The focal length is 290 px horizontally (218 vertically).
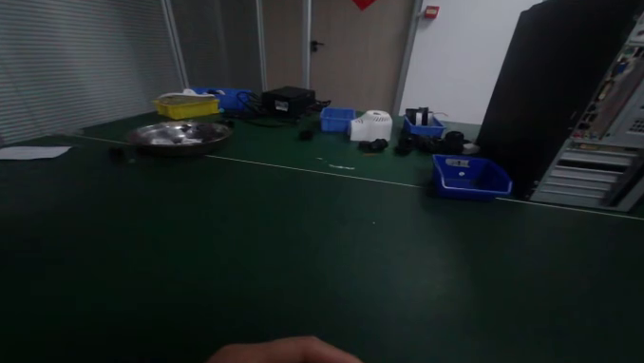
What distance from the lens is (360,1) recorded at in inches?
101.95

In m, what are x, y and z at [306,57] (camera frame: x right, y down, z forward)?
(-0.153, -1.775, 3.114)

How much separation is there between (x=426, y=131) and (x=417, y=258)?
0.45 meters

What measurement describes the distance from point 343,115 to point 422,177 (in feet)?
1.45

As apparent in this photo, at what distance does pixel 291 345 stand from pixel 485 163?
1.711 feet

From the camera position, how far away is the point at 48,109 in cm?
184.6

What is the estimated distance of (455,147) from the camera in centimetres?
69.5

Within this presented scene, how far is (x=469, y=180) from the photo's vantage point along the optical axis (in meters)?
0.55

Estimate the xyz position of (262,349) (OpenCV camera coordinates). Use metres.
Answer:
(-0.033, 0.129, 0.184)

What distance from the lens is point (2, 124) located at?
1.66m

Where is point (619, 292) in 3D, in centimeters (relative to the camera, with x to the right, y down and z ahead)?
(57.3, 28.3, 51.7)

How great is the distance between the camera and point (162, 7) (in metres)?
1.97

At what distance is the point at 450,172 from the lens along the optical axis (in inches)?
21.73

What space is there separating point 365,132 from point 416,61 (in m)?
2.58

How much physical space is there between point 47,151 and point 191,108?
37.3cm

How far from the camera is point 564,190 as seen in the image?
46.2cm

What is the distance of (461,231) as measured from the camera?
1.737ft
